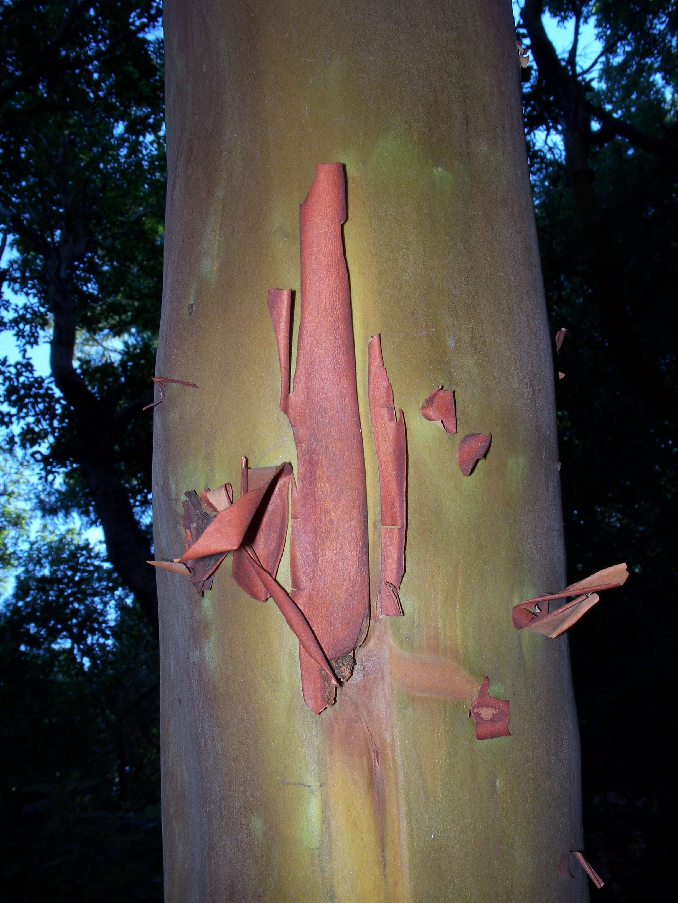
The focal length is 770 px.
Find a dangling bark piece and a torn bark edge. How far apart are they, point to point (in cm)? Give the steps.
Dangling bark piece: at (323, 439), depth: about 43.3 cm
Torn bark edge: at (390, 479), depth: about 43.7 cm
Difference across the image: about 4.4 cm
Depth difference = 43.7 - 43.3 = 0.4 cm
Straight-line distance = sqrt(difference across the image^2 + depth difference^2) = sqrt(4.4^2 + 0.4^2) = 4.4 cm
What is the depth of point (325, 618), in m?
0.423
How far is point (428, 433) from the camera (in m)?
0.448
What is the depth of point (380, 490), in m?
0.438
